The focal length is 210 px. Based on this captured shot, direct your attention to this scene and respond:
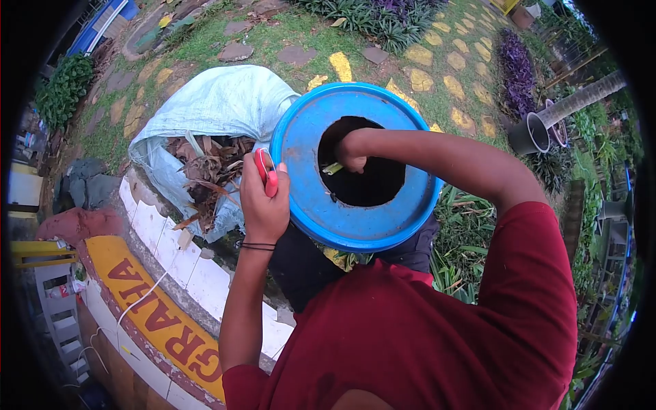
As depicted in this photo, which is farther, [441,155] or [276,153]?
[276,153]

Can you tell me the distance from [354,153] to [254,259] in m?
0.231

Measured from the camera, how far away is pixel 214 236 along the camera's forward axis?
58.6cm

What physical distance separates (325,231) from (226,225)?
398mm

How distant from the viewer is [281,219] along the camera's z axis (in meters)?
0.293

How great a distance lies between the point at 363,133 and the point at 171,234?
1126 millimetres

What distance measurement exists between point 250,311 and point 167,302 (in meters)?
0.989

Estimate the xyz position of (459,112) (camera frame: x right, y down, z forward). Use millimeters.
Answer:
(975, -746, 1253)

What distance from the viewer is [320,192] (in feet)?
1.073

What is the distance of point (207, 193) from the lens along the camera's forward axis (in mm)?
544

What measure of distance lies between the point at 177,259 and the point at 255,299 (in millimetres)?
938

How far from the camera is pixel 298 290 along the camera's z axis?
532 mm

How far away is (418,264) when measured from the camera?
0.548m

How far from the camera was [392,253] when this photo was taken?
0.581 m

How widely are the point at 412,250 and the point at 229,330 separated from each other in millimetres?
500

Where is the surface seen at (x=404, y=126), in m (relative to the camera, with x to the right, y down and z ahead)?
(0.141, -0.162, 0.367)

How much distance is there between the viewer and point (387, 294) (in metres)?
0.323

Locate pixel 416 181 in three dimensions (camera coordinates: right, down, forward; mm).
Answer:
(154, -54, 356)

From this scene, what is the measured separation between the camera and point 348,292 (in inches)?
15.42

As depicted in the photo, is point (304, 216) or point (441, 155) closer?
point (441, 155)
